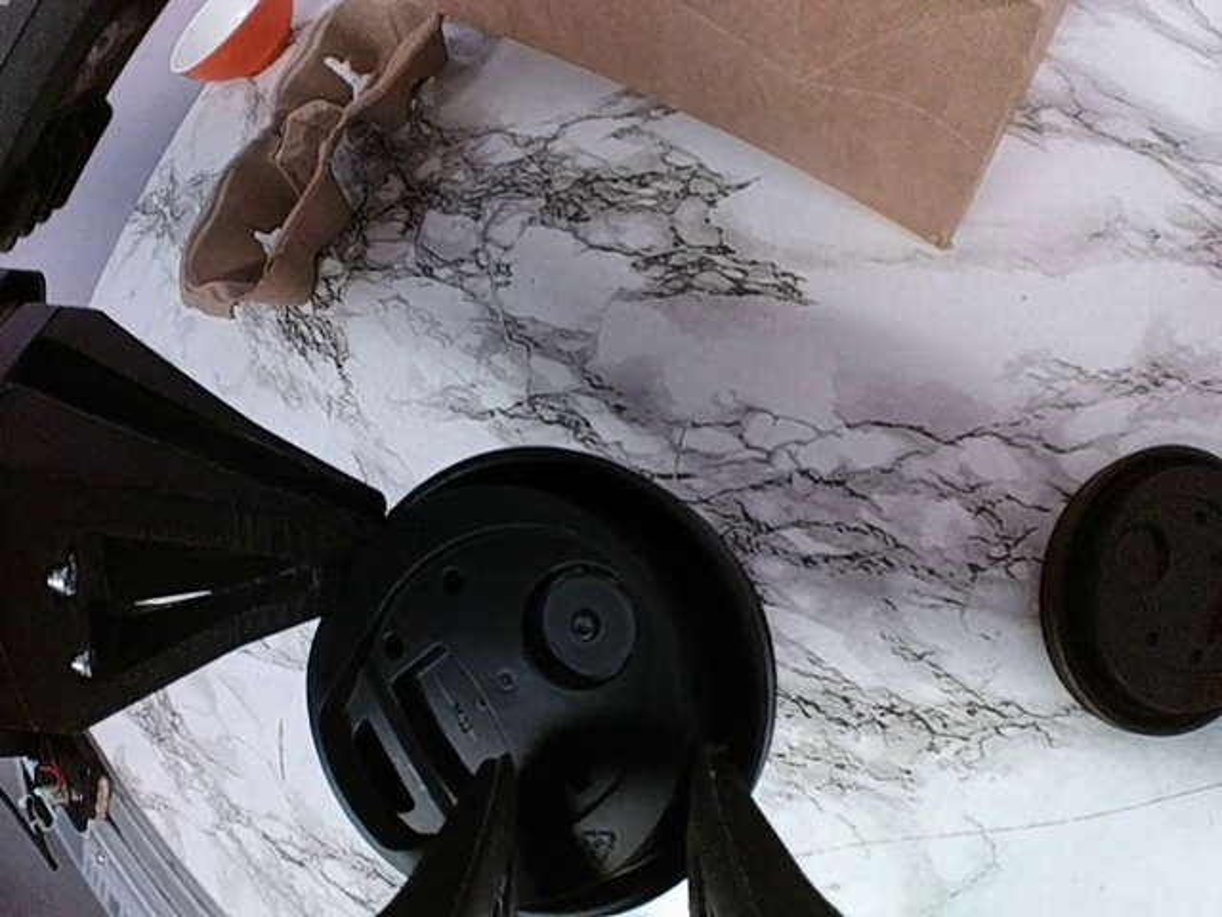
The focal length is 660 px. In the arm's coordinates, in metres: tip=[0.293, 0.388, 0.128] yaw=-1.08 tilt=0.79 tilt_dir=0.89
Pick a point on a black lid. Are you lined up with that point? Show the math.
Black lid: at (1131, 593)
Going straight down, the gripper lands at: (602, 786)
Gap right in the picture ≈ 0.124 m
Gap up in the picture ≈ 0.021 m
Picture right, in the arm's axes = (cos(yaw), sin(yaw)) = (cos(-1.08), sin(-1.08)) = (0.471, -0.882)
Picture up, in the arm's axes = (-sin(yaw), cos(yaw)) = (0.882, 0.471)
Move = gap right × picture right + gap up × picture up = 0.124 × (0.471, -0.882) + 0.021 × (0.882, 0.471) = (0.077, -0.099) m
Goal = tip + move = (0.293, 0.388) + (0.077, -0.099) = (0.370, 0.289) m
Distance to move = √(0.077² + (-0.099)²) = 0.125 m
Lined up (within 0.02 m)? 0.125 ≥ 0.02, so no
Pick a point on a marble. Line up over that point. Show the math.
Marble: at (575, 268)
Going straight down, the gripper lands at: (602, 786)
Gap right in the picture ≈ -0.053 m
Gap up in the picture ≈ 0.163 m
Picture right, in the arm's axes = (cos(yaw), sin(yaw)) = (cos(-1.08), sin(-1.08)) = (0.471, -0.882)
Picture up, in the arm's axes = (-sin(yaw), cos(yaw)) = (0.882, 0.471)
Move = gap right × picture right + gap up × picture up = -0.053 × (0.471, -0.882) + 0.163 × (0.882, 0.471) = (0.119, 0.124) m
Goal = tip + move = (0.293, 0.388) + (0.119, 0.124) = (0.412, 0.512) m
Distance to move = √(0.119² + 0.124²) = 0.172 m
Lined up already (within 0.02 m)? 0.172 ≥ 0.02, so no
